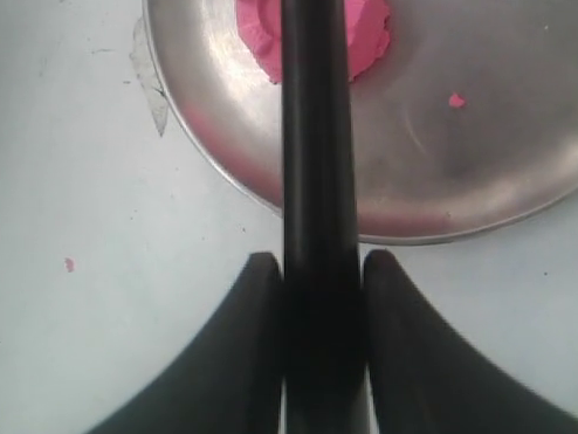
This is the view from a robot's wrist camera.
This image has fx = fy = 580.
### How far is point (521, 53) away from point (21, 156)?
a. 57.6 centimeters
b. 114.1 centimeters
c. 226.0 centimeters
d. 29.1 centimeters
d.

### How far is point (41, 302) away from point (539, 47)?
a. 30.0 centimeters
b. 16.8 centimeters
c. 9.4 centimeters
a.

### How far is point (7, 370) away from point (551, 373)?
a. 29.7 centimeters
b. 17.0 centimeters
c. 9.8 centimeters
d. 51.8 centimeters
a.

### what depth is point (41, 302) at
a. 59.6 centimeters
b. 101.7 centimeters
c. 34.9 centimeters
c.

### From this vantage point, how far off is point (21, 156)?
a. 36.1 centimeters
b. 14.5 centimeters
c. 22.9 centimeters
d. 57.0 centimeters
a.

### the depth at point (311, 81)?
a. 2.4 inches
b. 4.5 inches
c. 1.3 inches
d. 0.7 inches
b.

